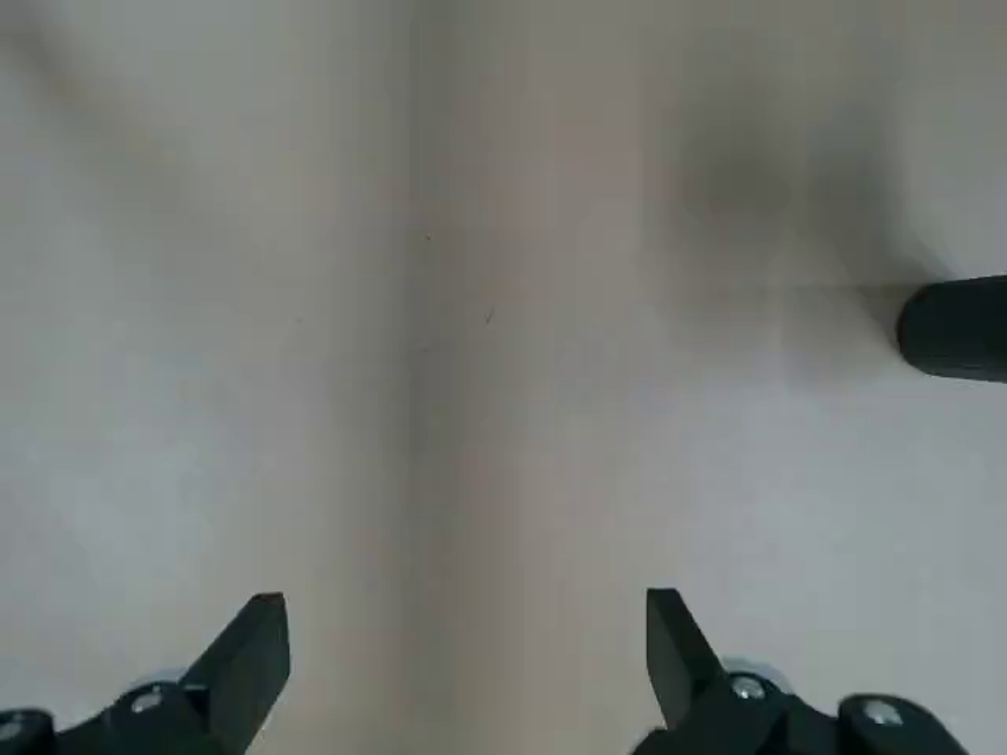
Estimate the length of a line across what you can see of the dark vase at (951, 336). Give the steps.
Real span ~ 8.5 cm
Edge pixels: (951, 282), (951, 376)
Span in the image = 376 - 282 = 94 px
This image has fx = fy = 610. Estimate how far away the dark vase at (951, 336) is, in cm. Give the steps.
Distance = focal length * real span / span in the image = 610 * 8.5 / 94 = 55.2 cm
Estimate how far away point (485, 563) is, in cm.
63.3
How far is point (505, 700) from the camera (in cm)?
64.5
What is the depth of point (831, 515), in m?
0.625
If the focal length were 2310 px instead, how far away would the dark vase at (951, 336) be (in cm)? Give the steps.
Distance = focal length * real span / span in the image = 2310 * 8.5 / 94 = 208.9 cm
